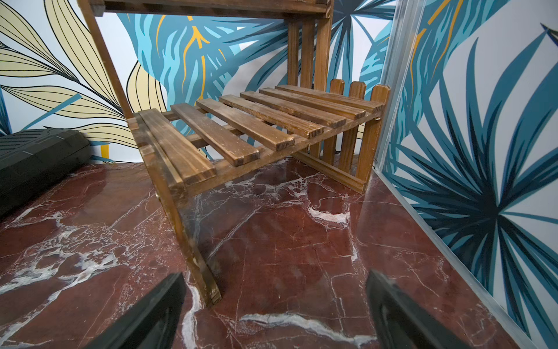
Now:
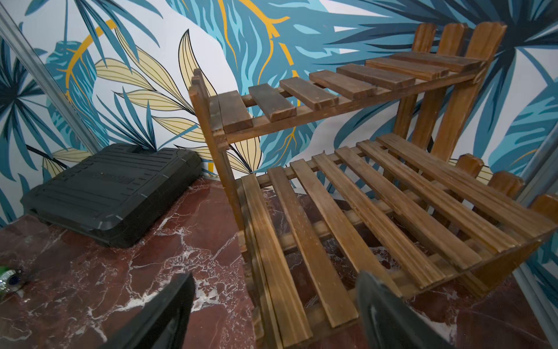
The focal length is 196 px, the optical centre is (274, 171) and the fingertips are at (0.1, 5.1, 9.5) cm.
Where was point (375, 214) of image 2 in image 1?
[273, 112]
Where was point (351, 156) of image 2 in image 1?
[254, 94]
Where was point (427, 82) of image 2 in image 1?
[294, 1]
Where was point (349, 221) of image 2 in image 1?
[252, 117]
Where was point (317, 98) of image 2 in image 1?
out of view
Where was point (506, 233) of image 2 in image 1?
[359, 108]
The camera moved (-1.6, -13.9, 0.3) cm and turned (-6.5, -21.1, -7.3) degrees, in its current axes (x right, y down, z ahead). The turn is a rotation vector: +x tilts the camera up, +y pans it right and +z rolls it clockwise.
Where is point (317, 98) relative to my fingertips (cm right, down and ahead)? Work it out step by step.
Match in image 1: out of view, so can't triangulate
Depth by eye ≈ 18.1 cm
Right of the camera ≈ 4.0 cm
Down from the camera ≈ -6.3 cm
From the fingertips = (right, down, depth) − fingertips = (4.0, -6.3, 18.1) − (0.1, 5.1, 9.5) = (3.9, -11.4, 8.6) cm
Between the fingers? no
